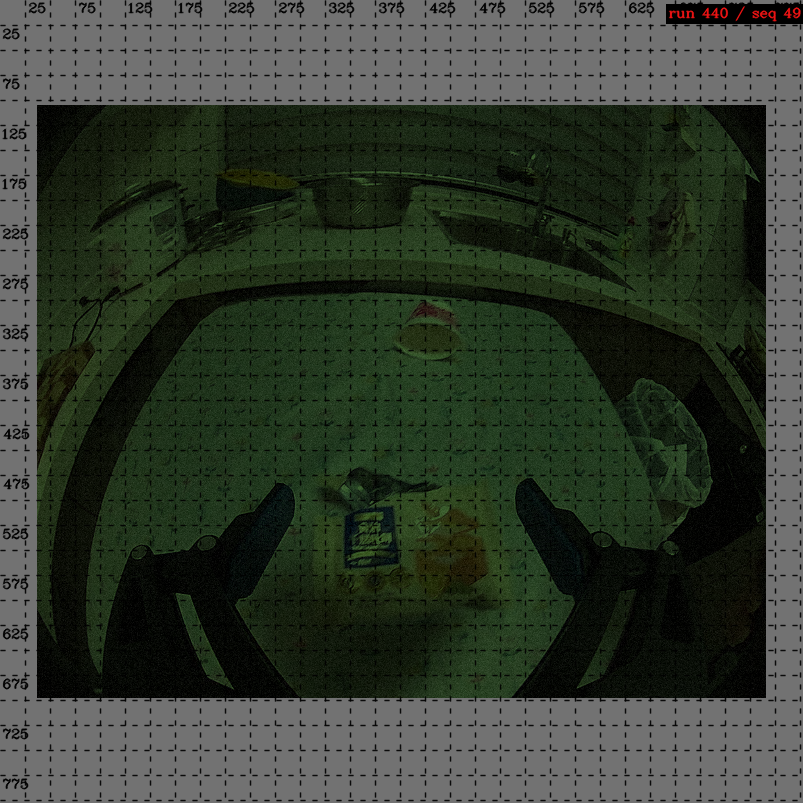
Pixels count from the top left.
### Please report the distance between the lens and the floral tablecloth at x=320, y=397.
about 30.2 cm

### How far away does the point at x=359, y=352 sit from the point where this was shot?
about 35.6 cm

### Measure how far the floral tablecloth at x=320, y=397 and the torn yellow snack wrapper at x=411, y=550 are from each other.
about 19.3 cm

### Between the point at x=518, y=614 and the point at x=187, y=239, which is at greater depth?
the point at x=187, y=239

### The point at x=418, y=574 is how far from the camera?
about 15.9 cm

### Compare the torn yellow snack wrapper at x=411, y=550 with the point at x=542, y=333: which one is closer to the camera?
the torn yellow snack wrapper at x=411, y=550

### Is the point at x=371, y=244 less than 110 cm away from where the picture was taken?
yes

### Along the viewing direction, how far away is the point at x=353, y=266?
about 41.8 cm

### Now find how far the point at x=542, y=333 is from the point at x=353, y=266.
about 33.5 cm

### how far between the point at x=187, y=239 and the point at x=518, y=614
about 95.2 cm

